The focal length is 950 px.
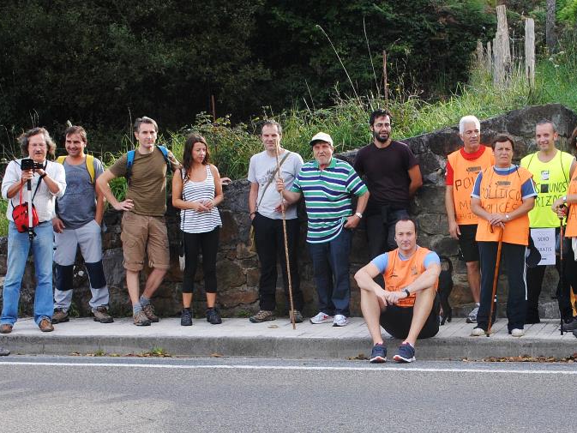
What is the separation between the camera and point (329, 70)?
70.1 ft

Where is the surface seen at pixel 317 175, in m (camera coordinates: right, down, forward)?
(0.29, -0.41, 9.45)

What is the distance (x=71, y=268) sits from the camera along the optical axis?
33.9 ft

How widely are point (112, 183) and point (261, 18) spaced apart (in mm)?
12382

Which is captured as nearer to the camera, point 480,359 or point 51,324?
point 480,359

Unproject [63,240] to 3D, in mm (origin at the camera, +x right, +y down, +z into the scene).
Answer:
(-2382, 255, 10208)

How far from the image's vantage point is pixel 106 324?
1001cm

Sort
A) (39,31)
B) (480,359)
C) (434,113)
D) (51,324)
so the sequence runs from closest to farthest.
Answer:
(480,359)
(51,324)
(434,113)
(39,31)

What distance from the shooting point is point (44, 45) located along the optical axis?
20.4 m

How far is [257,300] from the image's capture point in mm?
10376

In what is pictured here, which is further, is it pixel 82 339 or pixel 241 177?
pixel 241 177

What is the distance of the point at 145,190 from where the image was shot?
10005 mm

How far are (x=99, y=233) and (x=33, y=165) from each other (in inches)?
42.8

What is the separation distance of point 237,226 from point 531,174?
3.39m

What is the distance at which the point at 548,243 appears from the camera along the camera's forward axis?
28.5 feet

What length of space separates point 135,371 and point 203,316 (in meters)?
2.85

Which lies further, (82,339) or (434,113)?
(434,113)

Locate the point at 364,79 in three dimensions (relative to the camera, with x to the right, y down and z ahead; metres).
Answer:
(1.71, -3.07, 21.21)

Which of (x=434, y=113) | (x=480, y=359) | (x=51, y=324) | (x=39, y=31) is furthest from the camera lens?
(x=39, y=31)

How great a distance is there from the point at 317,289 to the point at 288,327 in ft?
1.92

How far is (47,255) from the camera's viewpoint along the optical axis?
980 centimetres

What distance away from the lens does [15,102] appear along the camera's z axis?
21364mm

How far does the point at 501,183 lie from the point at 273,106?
45.4 ft
